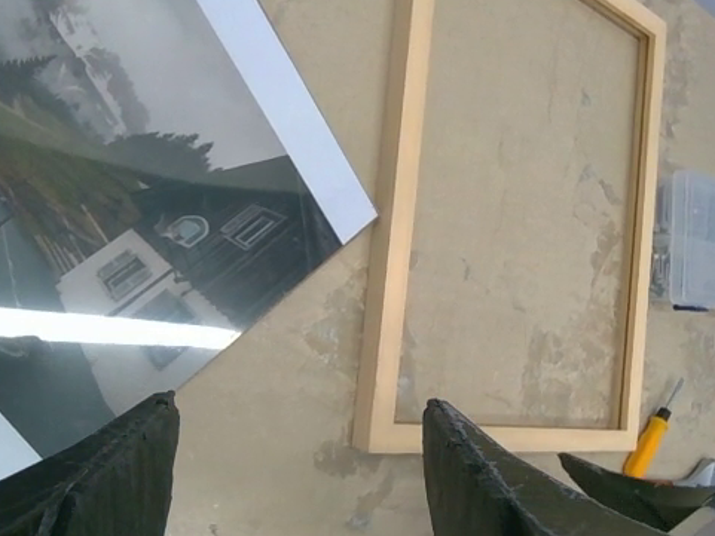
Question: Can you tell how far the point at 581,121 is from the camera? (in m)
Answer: Looks like 0.611 m.

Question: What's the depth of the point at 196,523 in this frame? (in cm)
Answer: Depth: 36.7 cm.

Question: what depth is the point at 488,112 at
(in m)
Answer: Roughly 0.533 m from the viewpoint.

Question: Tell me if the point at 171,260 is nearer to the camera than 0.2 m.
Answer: No

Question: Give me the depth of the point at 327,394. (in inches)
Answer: Approximately 16.8 in.

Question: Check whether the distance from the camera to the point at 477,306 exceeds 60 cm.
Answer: No

